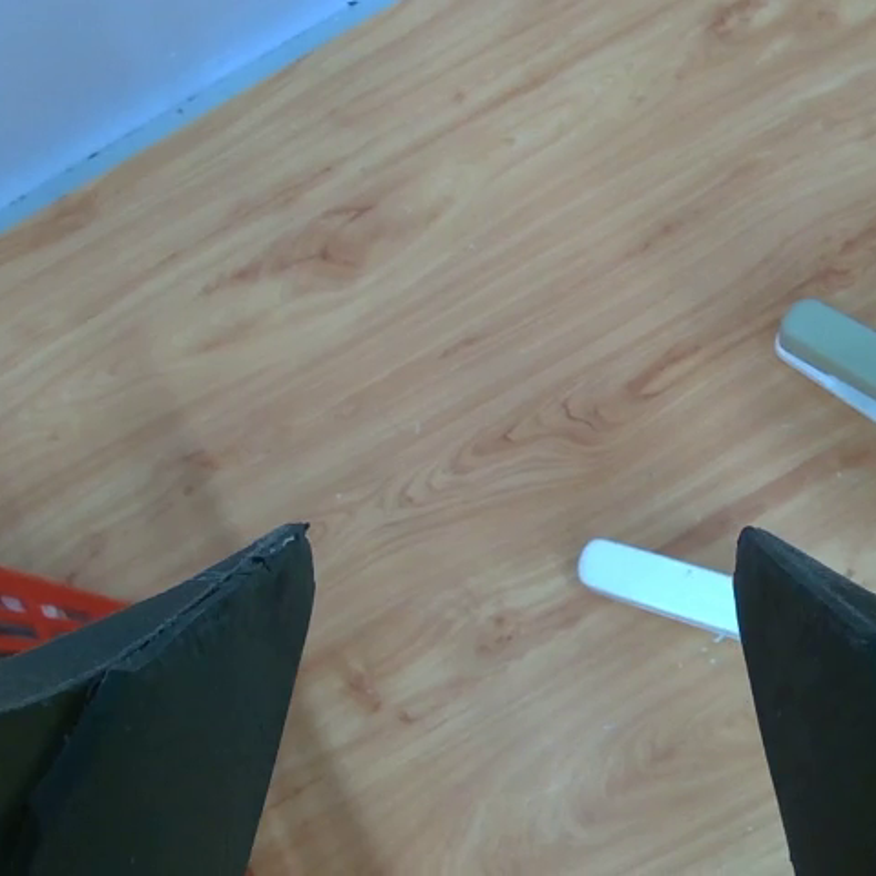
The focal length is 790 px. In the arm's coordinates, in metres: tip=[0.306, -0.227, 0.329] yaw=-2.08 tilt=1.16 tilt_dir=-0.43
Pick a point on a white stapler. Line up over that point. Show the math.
White stapler: at (659, 590)
Where the gripper would land: (613, 618)
Offset right in the image ~ 0.026 m
Offset up in the image ~ 0.012 m
Image right, in the arm's axes = (cos(yaw), sin(yaw)) = (cos(-2.08), sin(-2.08)) = (-0.487, -0.873)
Image up, in the arm's axes = (-sin(yaw), cos(yaw)) = (0.873, -0.487)
Move = offset right * image right + offset up * image up = 0.026 * (-0.487, -0.873) + 0.012 * (0.873, -0.487) = (-0.002, -0.029) m
Target = tip + move = (0.306, -0.227) + (-0.002, -0.029) = (0.304, -0.256) m
Length of the move = sqrt((-0.002)**2 + (-0.029)**2) = 0.029 m
Lined up already (within 0.02 m)? 0.029 >= 0.02, so no
